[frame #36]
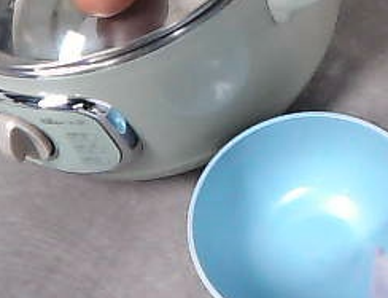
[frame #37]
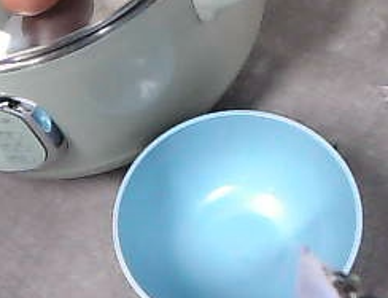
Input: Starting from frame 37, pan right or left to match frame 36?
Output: Left.
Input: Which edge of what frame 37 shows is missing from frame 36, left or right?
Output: Right.
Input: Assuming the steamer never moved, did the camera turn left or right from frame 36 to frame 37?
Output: Right.
